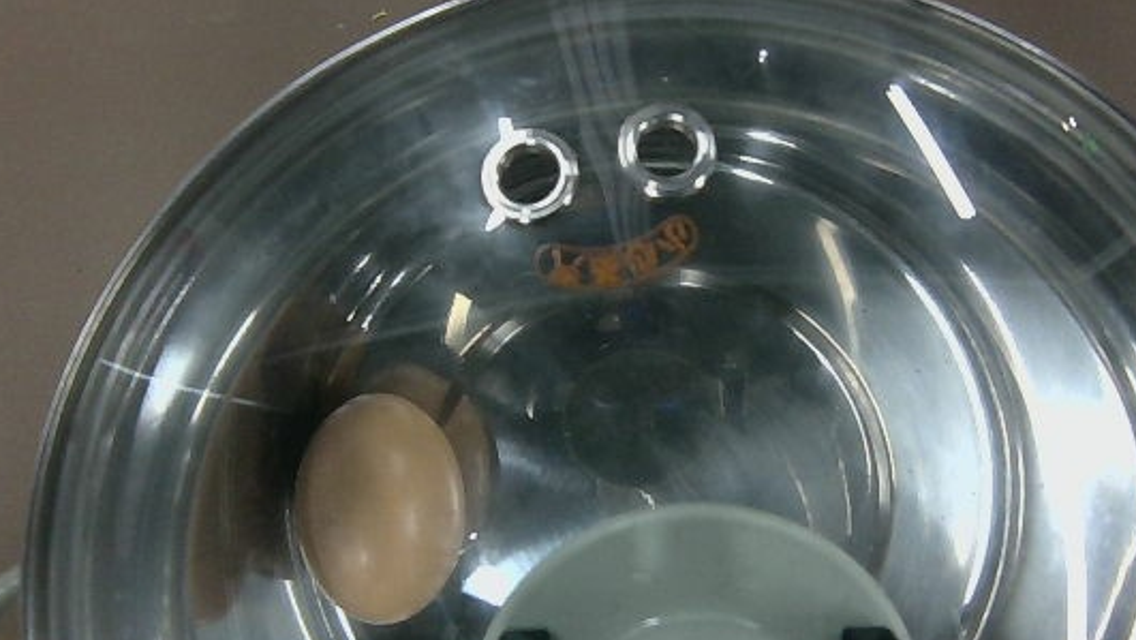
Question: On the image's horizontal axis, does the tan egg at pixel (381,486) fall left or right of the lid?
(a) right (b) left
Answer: (b)

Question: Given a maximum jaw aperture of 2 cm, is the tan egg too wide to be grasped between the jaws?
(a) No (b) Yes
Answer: (b)

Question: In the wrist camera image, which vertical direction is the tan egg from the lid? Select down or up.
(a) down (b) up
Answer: (a)

